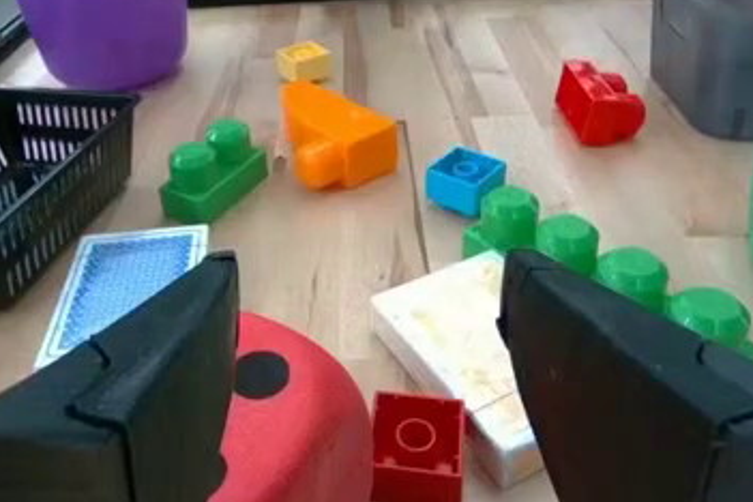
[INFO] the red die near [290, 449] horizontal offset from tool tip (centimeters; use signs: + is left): +1.6
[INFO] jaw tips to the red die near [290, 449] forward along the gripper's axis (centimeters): 3.6
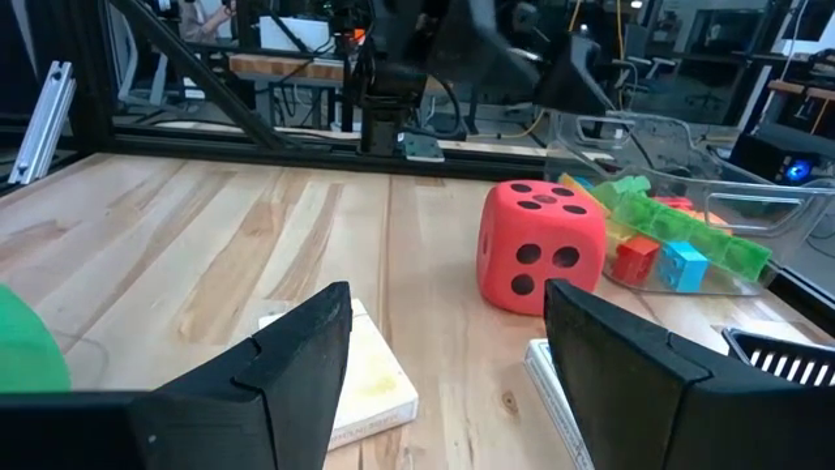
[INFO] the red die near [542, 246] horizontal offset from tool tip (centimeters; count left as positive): -7.6
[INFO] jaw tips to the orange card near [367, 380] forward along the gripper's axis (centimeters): 9.0
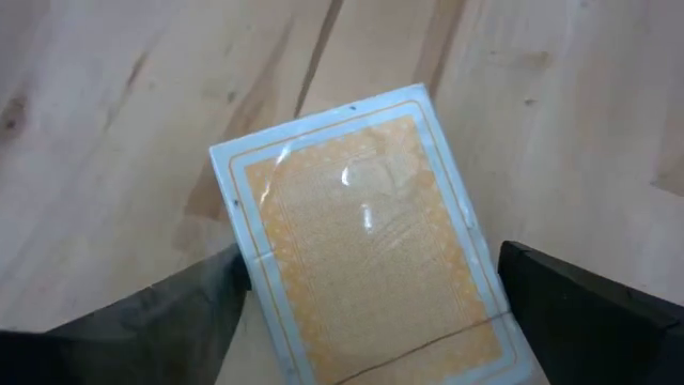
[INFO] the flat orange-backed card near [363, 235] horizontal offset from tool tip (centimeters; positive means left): +0.5
